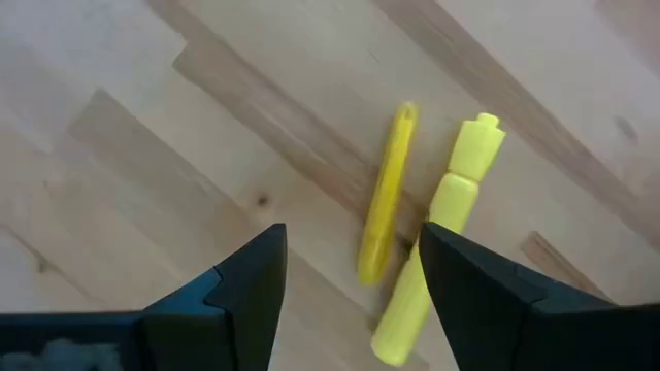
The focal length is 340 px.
**Before I go further, how long is the yellow marker at <378, 227>, in centimetres?**
I'd say 9.0 cm.

**What is the distance between the camera and the yellow marker at <378, 227>, in centimetres?**
The camera is 15.8 cm from the yellow marker at <378, 227>.

**open gripper how much for the yellow marker at <378, 227>, in centimetres?**
Approximately 1.2 cm.

